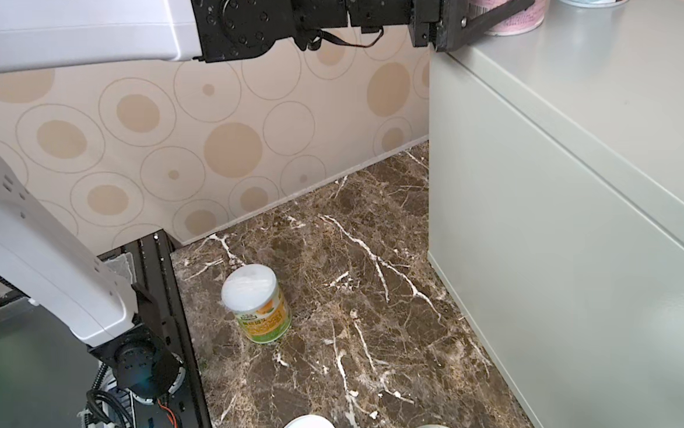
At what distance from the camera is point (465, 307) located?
0.54 metres

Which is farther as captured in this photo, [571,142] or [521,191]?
[521,191]

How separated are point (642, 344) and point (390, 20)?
31.2 centimetres

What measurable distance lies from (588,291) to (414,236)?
405 millimetres

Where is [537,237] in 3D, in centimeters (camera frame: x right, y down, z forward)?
(17.4, 2.0, 32.9)

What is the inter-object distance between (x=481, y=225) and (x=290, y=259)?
1.206 feet

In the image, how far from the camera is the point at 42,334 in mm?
668

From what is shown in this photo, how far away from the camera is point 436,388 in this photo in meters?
0.49

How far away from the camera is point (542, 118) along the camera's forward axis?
283 millimetres

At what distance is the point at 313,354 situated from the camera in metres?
0.56

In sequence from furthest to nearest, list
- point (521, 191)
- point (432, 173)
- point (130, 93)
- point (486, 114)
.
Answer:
point (130, 93)
point (432, 173)
point (486, 114)
point (521, 191)

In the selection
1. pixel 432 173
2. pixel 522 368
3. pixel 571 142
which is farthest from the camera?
pixel 432 173

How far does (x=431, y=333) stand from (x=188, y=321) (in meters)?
0.38

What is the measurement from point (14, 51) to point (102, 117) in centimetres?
41.4

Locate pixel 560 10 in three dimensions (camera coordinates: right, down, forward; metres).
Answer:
(0.209, -0.179, 0.372)

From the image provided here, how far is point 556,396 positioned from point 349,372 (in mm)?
267

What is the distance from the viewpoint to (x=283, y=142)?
2.661 ft

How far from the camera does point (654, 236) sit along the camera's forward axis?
0.21 m

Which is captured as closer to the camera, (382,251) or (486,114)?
(486,114)

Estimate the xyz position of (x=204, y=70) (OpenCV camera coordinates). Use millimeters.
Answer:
(-215, -211, 692)

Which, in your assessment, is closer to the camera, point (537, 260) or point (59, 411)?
point (537, 260)

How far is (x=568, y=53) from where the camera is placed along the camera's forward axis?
1.037ft

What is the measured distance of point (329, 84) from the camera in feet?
2.58
